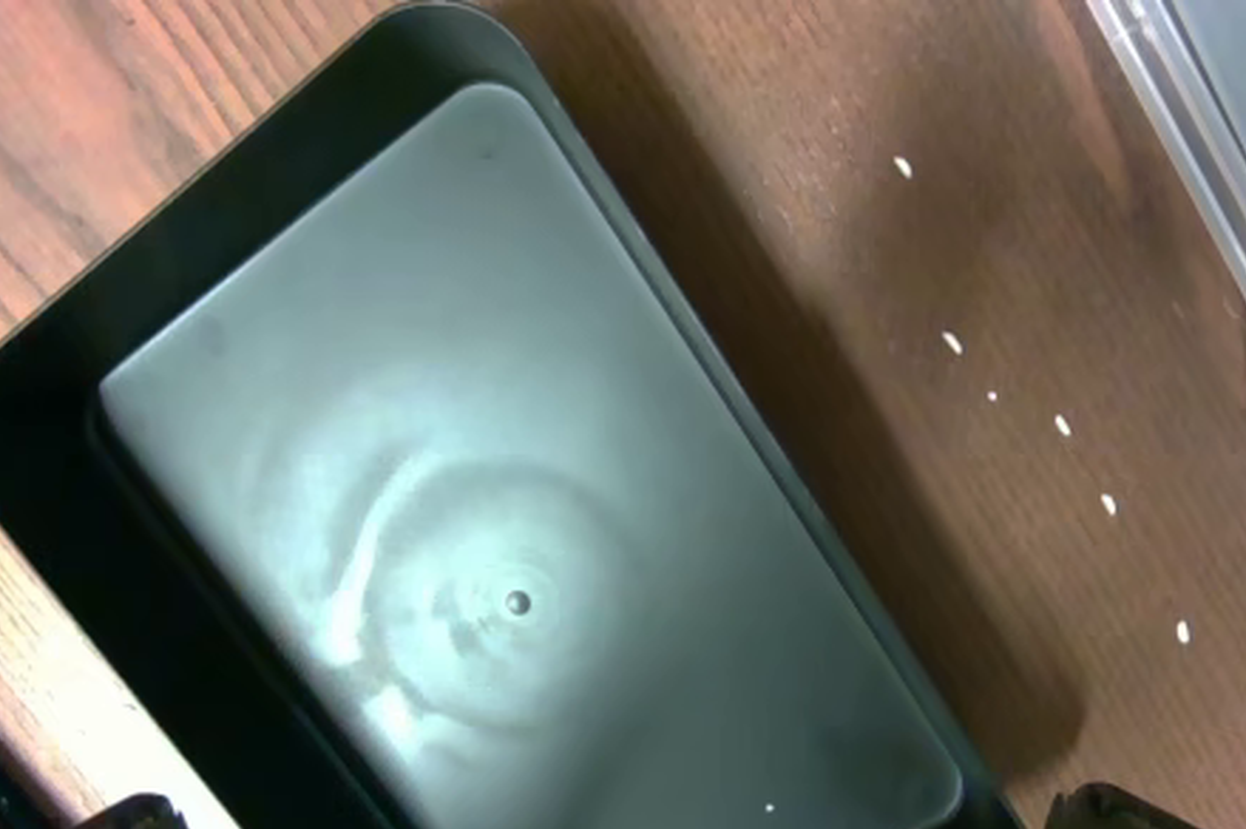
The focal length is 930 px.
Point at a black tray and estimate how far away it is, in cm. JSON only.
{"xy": [381, 472], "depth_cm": 27.1}
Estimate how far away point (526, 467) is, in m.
0.264
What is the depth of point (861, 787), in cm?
27.5
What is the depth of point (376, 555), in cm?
27.8
